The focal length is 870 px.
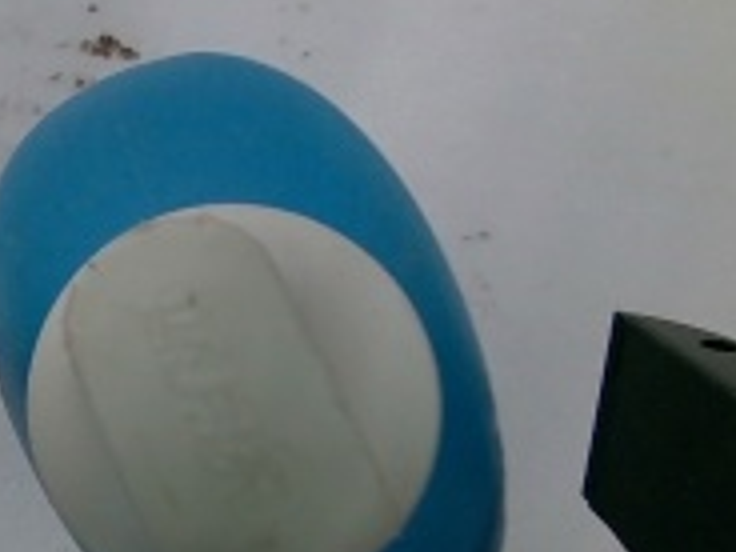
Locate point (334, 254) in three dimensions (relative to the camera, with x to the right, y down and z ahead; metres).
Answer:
(-0.003, -0.002, 0.064)

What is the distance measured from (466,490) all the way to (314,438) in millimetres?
40

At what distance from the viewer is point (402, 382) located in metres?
0.065

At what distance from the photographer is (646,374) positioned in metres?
0.103

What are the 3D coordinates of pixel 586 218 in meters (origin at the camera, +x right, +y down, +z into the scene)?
(0.060, -0.016, 0.267)

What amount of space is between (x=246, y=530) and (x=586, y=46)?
0.761 feet

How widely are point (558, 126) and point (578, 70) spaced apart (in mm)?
16

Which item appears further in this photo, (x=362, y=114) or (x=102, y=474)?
(x=362, y=114)

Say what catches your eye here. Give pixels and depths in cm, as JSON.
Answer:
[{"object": "bottle", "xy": [246, 386], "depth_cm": 5.7}]

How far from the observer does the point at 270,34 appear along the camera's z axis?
25.1 cm

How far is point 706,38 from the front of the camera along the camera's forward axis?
0.271 meters

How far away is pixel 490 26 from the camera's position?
0.857 feet

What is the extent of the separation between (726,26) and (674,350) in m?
0.200

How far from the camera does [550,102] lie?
10.42 inches

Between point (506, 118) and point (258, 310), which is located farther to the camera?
point (506, 118)

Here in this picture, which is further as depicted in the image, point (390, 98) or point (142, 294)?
point (390, 98)

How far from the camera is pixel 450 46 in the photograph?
0.260 metres

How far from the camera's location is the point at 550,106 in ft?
0.869
